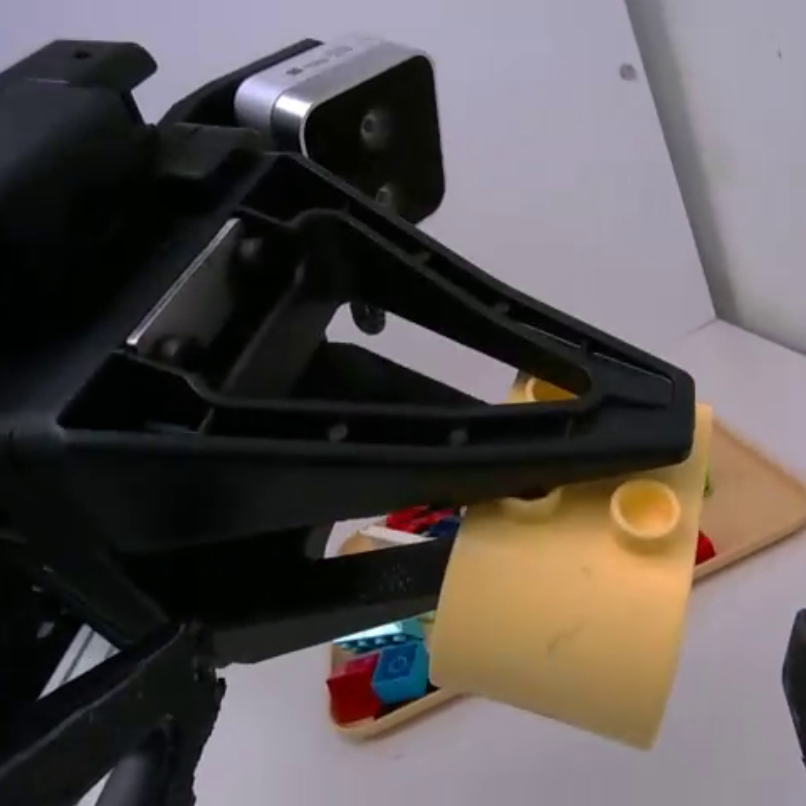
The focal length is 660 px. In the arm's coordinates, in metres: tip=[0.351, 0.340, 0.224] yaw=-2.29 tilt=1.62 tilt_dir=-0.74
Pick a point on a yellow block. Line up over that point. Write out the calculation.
Yellow block: at (575, 596)
Going straight down, the gripper lands at: (500, 652)
Gap right in the picture ≈ 0.013 m
Gap up in the picture ≈ -0.003 m
Picture right, in the arm's axes = (cos(yaw), sin(yaw)) = (cos(-2.29), sin(-2.29)) = (-0.659, -0.752)
Picture up, in the arm's axes = (-sin(yaw), cos(yaw)) = (0.752, -0.659)
Move = gap right × picture right + gap up × picture up = 0.013 × (-0.659, -0.752) + (-0.003) × (0.752, -0.659) = (-0.011, -0.008) m
New position = tip + move = (0.351, 0.340) + (-0.011, -0.008) = (0.340, 0.332) m
Distance to move = √((-0.011)² + (-0.008)²) = 0.014 m
Lined up already (within 0.02 m)? 0.014 < 0.02, so yes
